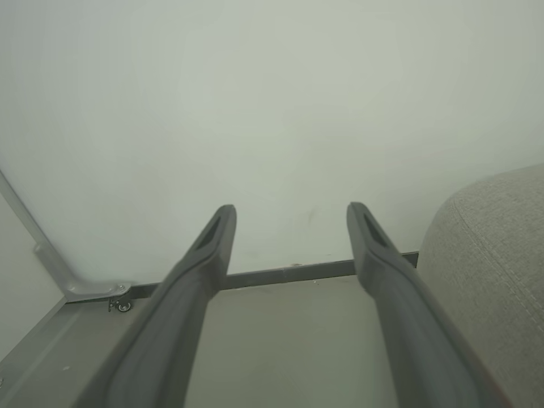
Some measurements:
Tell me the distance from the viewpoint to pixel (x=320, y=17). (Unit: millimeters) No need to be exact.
~468 mm
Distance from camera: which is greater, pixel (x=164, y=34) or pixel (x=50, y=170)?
pixel (x=50, y=170)
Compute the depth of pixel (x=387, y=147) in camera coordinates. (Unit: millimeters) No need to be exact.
~547 mm
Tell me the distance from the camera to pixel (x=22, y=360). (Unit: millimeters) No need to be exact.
~656 mm
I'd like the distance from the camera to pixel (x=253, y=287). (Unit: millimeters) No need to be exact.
~764 mm
